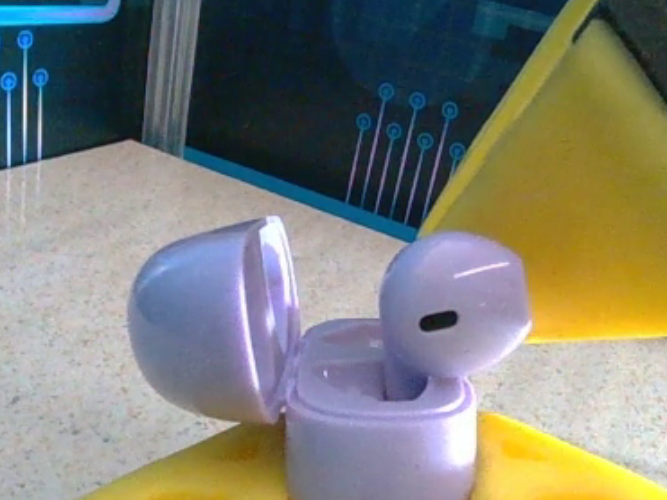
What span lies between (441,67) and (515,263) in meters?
0.658

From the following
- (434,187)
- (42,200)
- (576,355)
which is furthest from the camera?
(434,187)

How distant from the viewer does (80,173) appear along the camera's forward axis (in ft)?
2.359

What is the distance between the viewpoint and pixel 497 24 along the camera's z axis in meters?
0.660

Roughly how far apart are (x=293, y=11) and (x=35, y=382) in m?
0.492

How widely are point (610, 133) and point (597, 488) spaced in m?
0.035

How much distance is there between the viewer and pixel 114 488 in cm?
7.2

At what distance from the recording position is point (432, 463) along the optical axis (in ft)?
0.221

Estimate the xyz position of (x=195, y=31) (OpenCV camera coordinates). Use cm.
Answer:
(-16.2, -25.7, 81.5)

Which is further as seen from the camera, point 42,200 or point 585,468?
point 42,200

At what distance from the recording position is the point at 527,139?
0.073 m

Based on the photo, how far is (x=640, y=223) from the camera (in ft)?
0.225

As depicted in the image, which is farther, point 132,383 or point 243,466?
point 132,383

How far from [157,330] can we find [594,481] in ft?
0.153

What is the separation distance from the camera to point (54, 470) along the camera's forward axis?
14.47 inches

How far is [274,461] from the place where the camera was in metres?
0.076

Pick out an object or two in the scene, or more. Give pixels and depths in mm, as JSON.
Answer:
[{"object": "charging case", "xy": [380, 475], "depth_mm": 67}]

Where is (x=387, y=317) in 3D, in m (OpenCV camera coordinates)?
(0.006, 0.007, 0.074)
